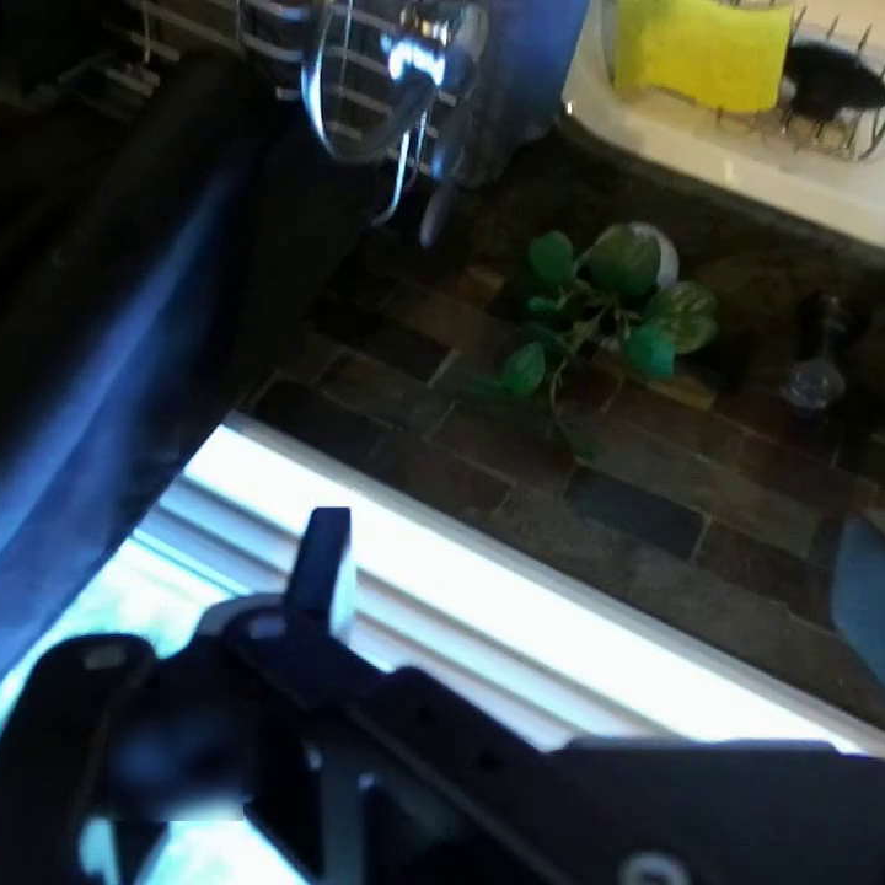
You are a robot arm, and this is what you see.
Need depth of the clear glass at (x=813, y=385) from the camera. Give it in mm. about 609 mm
